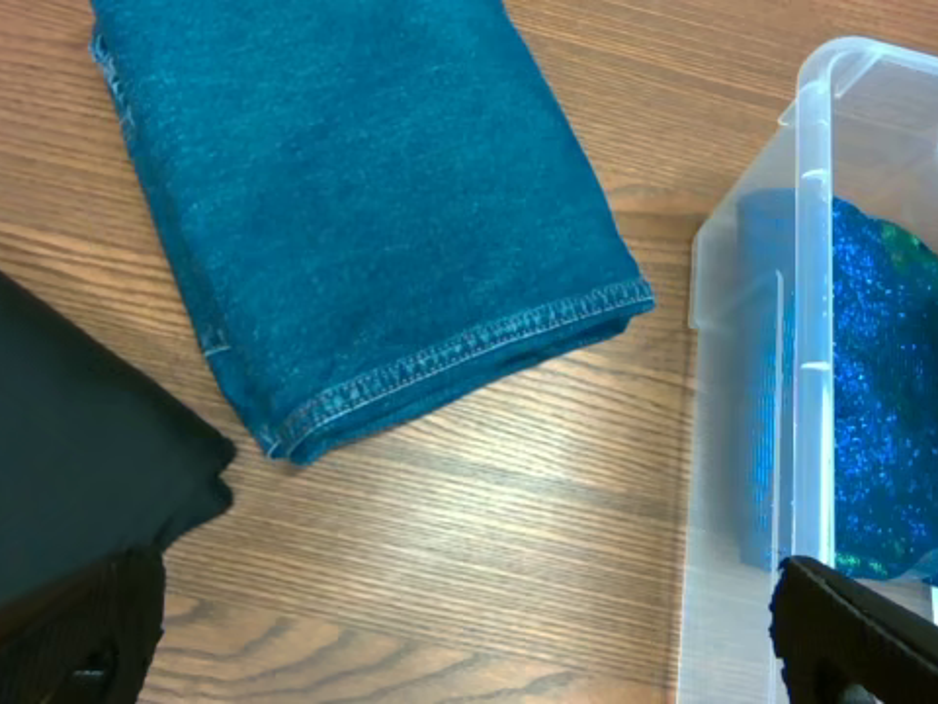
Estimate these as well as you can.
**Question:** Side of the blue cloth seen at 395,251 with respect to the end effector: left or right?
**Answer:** left

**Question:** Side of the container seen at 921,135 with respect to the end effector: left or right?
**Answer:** right

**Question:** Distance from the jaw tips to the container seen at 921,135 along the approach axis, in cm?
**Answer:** 24.9

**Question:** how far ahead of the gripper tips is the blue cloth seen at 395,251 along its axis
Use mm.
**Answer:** 208

